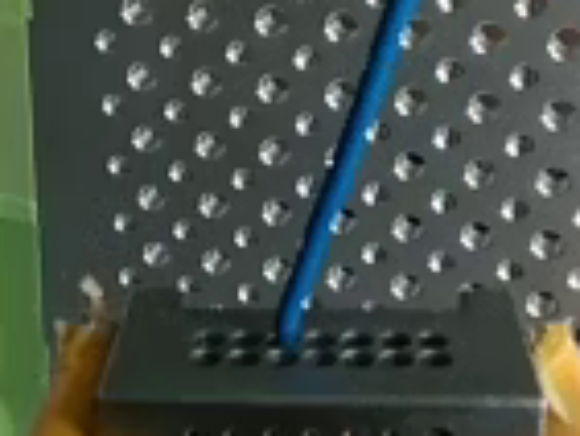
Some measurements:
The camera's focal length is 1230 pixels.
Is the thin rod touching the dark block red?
No, it's blue.
Which sits closer to the camera, the spot at (298, 232) or the spot at (499, 298), in this frame?
The spot at (499, 298)
i need the depth for the spot at (549, 261)
Approx. 0.352 meters
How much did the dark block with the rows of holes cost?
Can't tell from the photo.
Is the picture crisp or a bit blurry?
It's a bit blurry, with soft edges and little fine detail.
